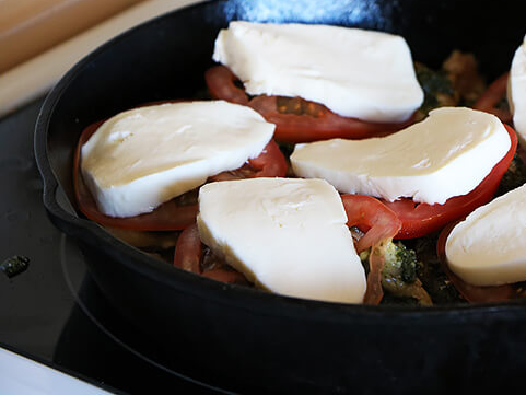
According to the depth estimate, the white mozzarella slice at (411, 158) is 372 millimetres from the camera.
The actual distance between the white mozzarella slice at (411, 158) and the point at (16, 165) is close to 164 millimetres.
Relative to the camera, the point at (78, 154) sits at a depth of 399 millimetres.
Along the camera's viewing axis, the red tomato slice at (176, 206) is 379 millimetres out.
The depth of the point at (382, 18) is 477 millimetres.
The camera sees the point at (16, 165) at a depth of 429 millimetres.
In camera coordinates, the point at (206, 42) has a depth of 457 millimetres.
